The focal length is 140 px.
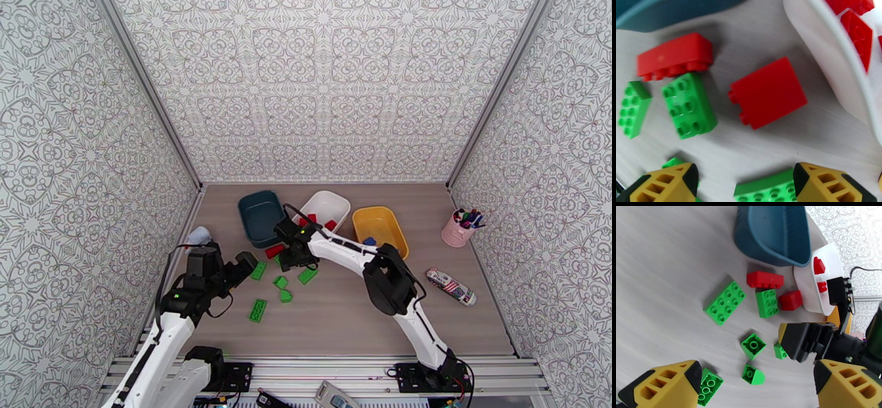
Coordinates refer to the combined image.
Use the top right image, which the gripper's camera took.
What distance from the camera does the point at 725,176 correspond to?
129 millimetres

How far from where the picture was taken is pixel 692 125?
0.099 metres

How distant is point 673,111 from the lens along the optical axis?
0.332 ft

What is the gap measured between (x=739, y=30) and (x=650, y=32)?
10.7 centimetres

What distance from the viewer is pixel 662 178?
0.213ft

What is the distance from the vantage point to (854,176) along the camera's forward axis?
11.6 centimetres

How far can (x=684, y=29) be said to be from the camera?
10.8cm

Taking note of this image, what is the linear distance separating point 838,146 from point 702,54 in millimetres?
147

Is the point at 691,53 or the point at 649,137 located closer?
the point at 691,53

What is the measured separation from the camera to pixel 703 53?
0.295ft

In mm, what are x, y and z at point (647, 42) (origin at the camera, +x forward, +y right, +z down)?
(113, -113, -67)

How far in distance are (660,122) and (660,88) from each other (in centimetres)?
3.7

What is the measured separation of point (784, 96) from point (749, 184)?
9.8cm

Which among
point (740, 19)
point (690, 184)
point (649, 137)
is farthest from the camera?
point (649, 137)

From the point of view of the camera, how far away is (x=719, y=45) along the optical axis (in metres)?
0.108

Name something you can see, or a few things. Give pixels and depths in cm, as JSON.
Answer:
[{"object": "white tub", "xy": [828, 63], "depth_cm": 7.1}, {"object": "long red brick", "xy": [674, 56], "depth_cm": 8.2}, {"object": "green six-stud brick", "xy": [689, 106], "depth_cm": 9.9}]

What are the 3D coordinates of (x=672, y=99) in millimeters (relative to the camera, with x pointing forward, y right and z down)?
(100, -61, -2)

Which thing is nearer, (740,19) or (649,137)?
(740,19)
